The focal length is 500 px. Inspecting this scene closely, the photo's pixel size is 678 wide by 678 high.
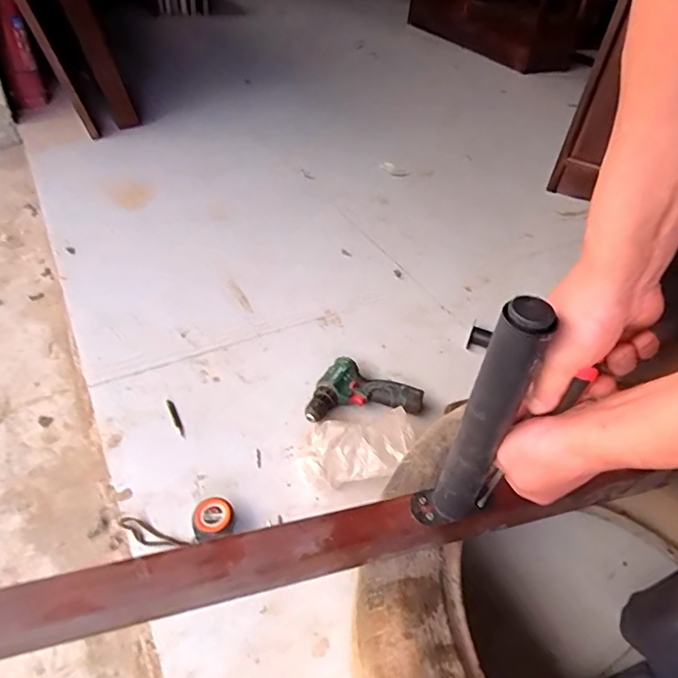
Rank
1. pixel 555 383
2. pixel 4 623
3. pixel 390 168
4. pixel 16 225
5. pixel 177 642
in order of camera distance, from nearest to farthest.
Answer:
pixel 555 383 < pixel 4 623 < pixel 177 642 < pixel 16 225 < pixel 390 168

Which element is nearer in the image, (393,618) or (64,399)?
(393,618)

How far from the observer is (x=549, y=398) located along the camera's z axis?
0.374m

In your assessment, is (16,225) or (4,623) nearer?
(4,623)

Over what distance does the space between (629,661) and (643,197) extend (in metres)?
0.650

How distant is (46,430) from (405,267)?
90.8cm

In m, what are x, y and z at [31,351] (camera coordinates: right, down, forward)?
(-0.700, 0.029, 1.133)

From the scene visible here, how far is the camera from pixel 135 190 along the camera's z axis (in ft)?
4.843

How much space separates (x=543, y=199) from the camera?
1703 millimetres

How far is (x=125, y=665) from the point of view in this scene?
69.8cm

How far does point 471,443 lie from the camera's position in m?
0.414

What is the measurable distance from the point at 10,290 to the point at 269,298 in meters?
0.682

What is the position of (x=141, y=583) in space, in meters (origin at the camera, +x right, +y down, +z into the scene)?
(-0.170, 0.210, 0.428)

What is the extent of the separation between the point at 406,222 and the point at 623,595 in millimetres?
1062

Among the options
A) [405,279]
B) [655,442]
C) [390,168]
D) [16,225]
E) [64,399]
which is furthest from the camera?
[390,168]

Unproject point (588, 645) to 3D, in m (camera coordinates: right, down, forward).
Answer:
(0.342, 0.420, 0.683)

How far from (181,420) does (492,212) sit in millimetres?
1154

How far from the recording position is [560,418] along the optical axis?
1.228ft

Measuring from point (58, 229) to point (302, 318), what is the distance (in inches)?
26.68

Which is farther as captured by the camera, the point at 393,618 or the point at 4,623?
the point at 393,618

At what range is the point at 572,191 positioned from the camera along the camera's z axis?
168.5 cm

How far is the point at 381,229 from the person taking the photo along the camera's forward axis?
4.616ft

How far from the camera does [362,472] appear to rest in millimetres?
781
